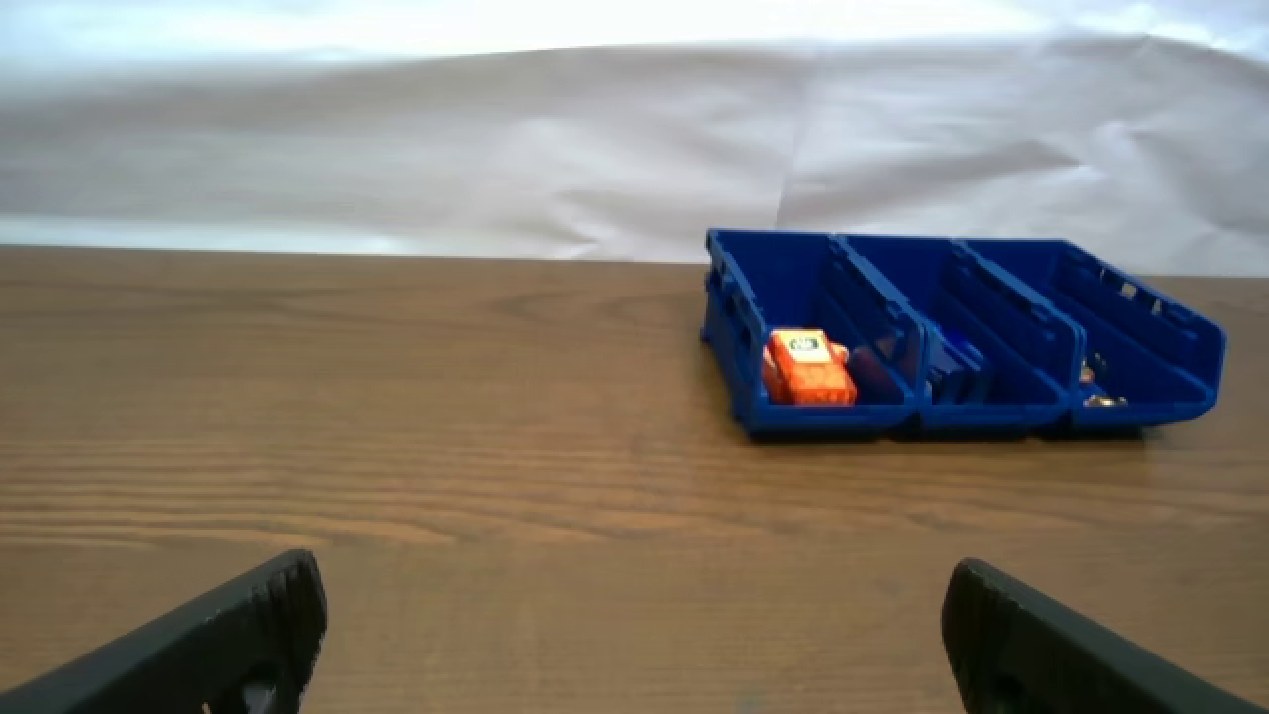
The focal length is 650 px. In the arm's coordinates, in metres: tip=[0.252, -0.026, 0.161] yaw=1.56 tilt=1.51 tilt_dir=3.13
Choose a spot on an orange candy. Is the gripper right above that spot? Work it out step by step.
Orange candy: at (807, 367)
Spot straight below the gripper: below the picture
Gap right in the picture ≈ 0.105 m
Gap up in the picture ≈ 0.277 m
Picture right, in the arm's axes = (cos(yaw), sin(yaw)) = (cos(1.56), sin(1.56)) = (0.011, 1.000)
Picture up, in the arm's axes = (-sin(yaw), cos(yaw)) = (-1.000, 0.011)
Move = gap right × picture right + gap up × picture up = 0.105 × (0.011, 1.000) + 0.277 × (-1.000, 0.011) = (-0.276, 0.108) m
Goal = tip + move = (0.252, -0.026) + (-0.276, 0.108) = (-0.024, 0.082) m
Length of the move = √((-0.276)² + 0.108²) = 0.296 m
Lined up (within 0.02 m)? 0.296 ≥ 0.02, so no
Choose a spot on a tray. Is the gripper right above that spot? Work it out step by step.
Tray: at (796, 268)
Spot straight below the gripper: below the picture
Gap right in the picture ≈ 0.117 m
Gap up in the picture ≈ 0.406 m
Picture right, in the arm's axes = (cos(yaw), sin(yaw)) = (cos(1.56), sin(1.56)) = (0.011, 1.000)
Picture up, in the arm's axes = (-sin(yaw), cos(yaw)) = (-1.000, 0.011)
Move = gap right × picture right + gap up × picture up = 0.117 × (0.011, 1.000) + 0.406 × (-1.000, 0.011) = (-0.405, 0.121) m
Goal = tip + move = (0.252, -0.026) + (-0.405, 0.121) = (-0.153, 0.095) m
Length of the move = √((-0.405)² + 0.121²) = 0.423 m
Lined up (within 0.02 m)? 0.423 ≥ 0.02, so no
